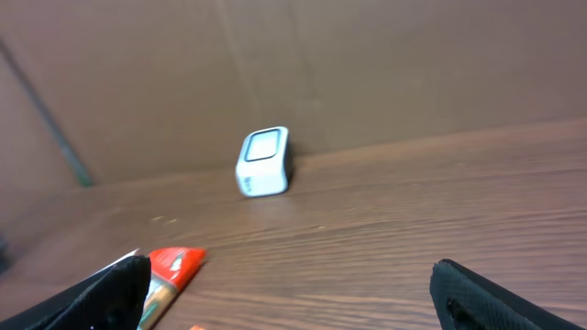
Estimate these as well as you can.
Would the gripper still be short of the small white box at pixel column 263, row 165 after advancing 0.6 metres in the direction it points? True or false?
false

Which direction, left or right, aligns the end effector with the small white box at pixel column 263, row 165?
left

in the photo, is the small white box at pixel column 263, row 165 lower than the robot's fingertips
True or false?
false

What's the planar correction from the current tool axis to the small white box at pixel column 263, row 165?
0.052 metres left, then 0.156 metres down

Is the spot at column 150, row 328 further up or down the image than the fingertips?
down

